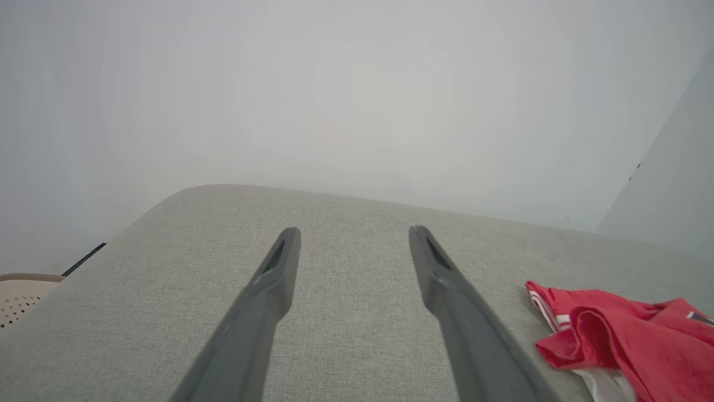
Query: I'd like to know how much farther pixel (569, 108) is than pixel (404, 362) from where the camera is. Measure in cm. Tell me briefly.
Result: It's 35.4 cm deeper.
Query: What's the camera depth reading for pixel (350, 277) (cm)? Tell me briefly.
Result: Approximately 31.8 cm.
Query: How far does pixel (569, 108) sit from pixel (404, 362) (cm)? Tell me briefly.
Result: Straight line: 65.4 cm.
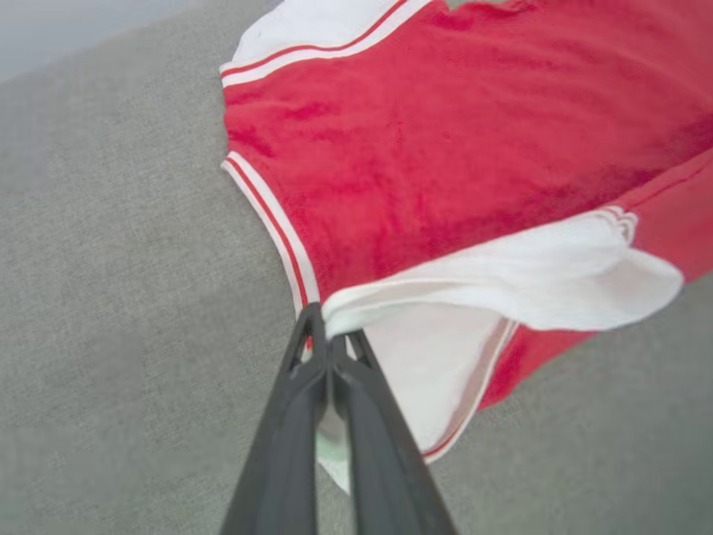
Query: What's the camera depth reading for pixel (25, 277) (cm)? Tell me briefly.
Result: Approximately 22.1 cm.
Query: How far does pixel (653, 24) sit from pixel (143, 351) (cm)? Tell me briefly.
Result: Straight line: 42.3 cm.
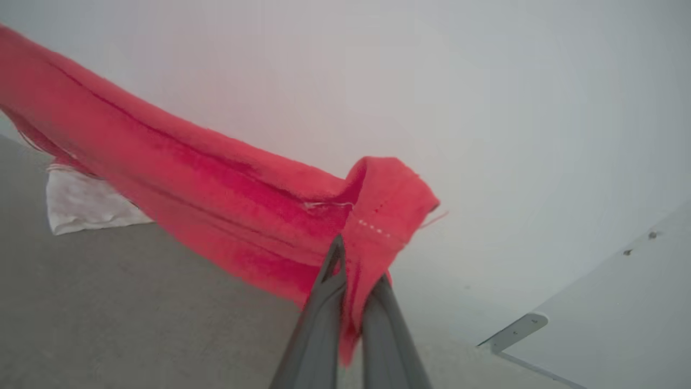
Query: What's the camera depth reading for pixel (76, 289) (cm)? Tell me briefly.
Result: Approximately 21.3 cm.
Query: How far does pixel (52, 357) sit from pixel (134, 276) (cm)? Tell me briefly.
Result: Straight line: 7.8 cm.
